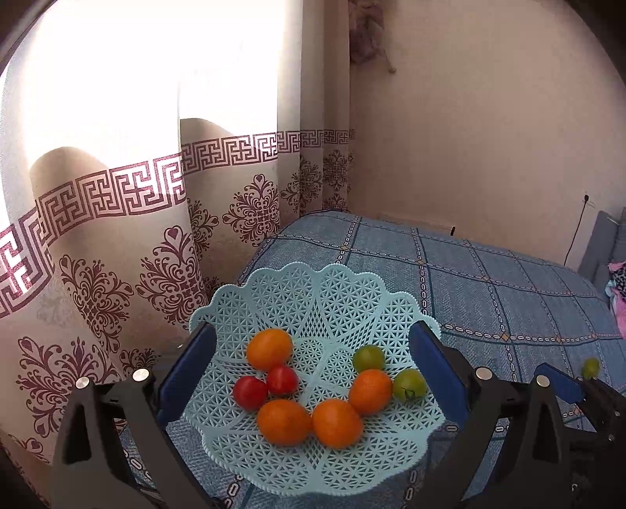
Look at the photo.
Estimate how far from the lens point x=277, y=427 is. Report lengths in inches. 5.2 inches
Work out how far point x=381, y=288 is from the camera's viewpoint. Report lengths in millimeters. 238 millimeters
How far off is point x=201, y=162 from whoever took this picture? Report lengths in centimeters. 34.4 centimeters
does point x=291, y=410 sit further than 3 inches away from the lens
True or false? True
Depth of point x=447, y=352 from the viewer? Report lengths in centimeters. 7.9 centimeters
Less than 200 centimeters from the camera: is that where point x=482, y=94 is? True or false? True
